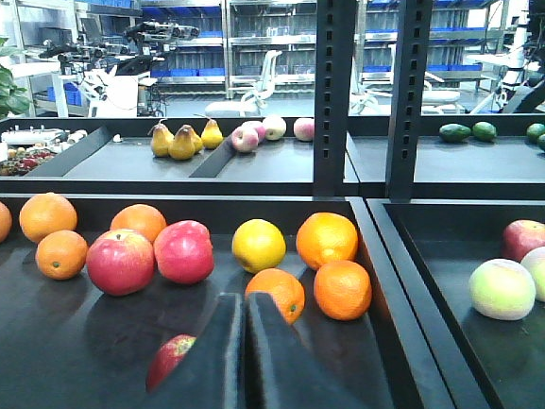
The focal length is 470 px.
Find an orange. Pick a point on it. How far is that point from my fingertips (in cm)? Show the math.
Where the fingertips would meet: pixel (241, 328), depth ≈ 12.0 cm
Orange: pixel (275, 281), depth ≈ 57.1 cm
Forward = object depth - fingertip depth = 57.1 - 12.0 = 45.1 cm
Right of the fingertips ≈ 4.2 cm
Down from the fingertips ≈ 5.5 cm
Total distance = √(forward² + right² + down²) = √(45.1² + 4.2² + 5.5²) = 45.6 cm
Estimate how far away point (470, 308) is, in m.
0.620
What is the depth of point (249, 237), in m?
0.693
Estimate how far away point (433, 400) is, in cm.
38.5
